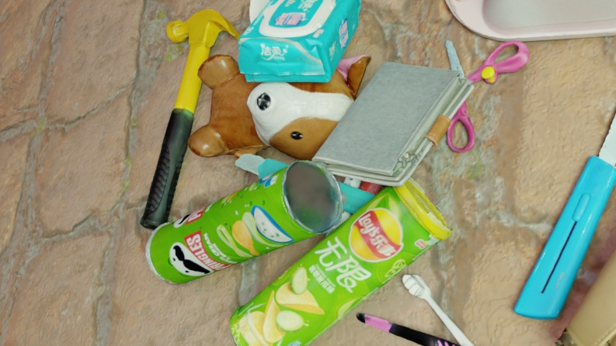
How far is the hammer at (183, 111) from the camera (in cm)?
89.3
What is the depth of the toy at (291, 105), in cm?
74.4
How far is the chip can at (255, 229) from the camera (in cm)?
70.2
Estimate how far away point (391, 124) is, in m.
0.63
